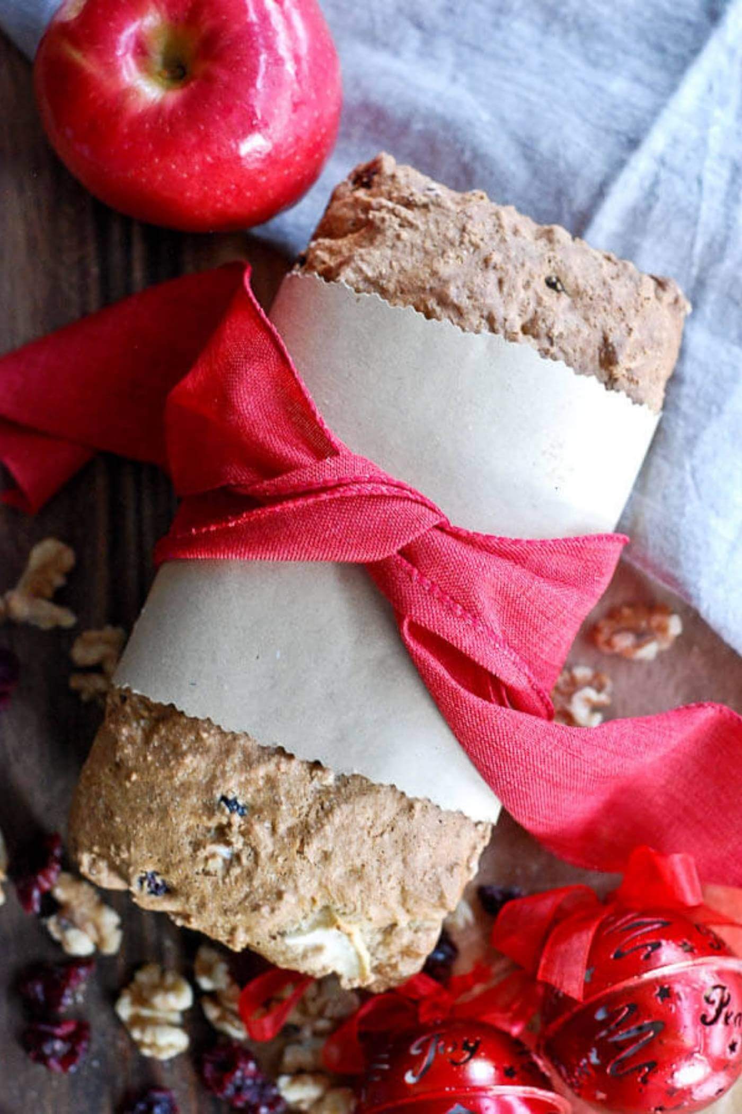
Kindly provide the distance between the quick bread loaf at 297,810 and the walnut half at 220,995.
A) 0.087m
B) 0.040m
A) 0.087m
Would a 0.027m slot accommodate the dried cranberry at 53,985 widthwise?
A) No
B) Yes
B) Yes
How broad is the quick bread loaf at 297,810?
A) 0.373m
B) 0.187m
C) 0.093m
C) 0.093m
Give me the depth of the dried cranberry at 53,985.
A) 0.461m
B) 0.857m
A) 0.461m
what is distance of the walnut half at 220,995 to the camera
A) 0.231m
B) 0.467m
C) 0.329m
B) 0.467m
